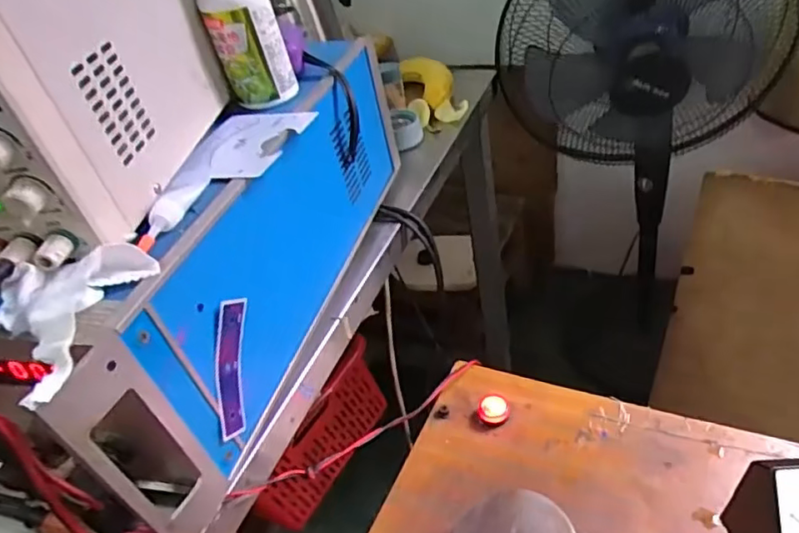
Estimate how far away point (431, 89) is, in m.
0.777
